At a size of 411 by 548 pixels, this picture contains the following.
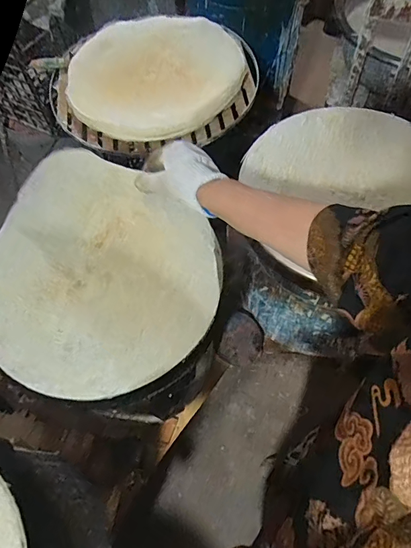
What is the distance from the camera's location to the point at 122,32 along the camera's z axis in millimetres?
741

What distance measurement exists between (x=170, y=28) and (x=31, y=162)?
0.656 metres

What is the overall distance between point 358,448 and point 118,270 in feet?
1.302

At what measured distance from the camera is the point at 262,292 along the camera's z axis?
2.617 ft

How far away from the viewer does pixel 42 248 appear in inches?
23.29

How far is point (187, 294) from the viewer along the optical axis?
56.9cm

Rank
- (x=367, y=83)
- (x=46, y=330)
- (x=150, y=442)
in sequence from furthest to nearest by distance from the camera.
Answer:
(x=367, y=83)
(x=150, y=442)
(x=46, y=330)

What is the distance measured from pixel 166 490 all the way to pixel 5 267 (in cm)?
79.5

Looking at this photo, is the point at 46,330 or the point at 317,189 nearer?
the point at 46,330

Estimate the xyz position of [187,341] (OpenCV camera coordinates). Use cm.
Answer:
(-2.6, 9.5, 55.9)

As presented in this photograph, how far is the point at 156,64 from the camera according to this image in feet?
2.477

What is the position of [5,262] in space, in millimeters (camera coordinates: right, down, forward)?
(-293, -16, 582)

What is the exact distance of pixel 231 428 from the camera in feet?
3.946

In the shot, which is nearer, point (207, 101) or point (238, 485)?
point (207, 101)

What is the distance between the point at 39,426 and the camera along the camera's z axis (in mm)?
864

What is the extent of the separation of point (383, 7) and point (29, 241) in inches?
28.31

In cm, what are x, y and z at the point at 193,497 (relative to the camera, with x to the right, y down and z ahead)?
(-3.2, 60.9, 108.4)

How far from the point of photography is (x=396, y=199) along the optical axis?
0.625 metres

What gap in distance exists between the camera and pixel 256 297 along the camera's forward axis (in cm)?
84.1

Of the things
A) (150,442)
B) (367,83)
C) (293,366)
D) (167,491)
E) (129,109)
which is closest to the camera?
(129,109)

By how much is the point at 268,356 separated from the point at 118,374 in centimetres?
82.2

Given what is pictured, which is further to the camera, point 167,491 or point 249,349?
point 167,491

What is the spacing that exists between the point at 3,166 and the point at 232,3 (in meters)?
0.912
